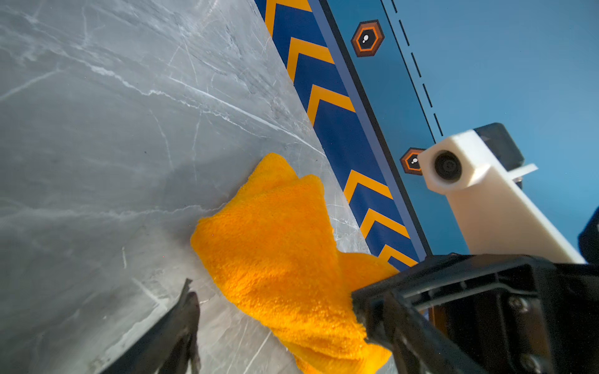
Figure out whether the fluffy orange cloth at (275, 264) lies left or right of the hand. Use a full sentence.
To line up with the fluffy orange cloth at (275, 264), the gripper must shift left.

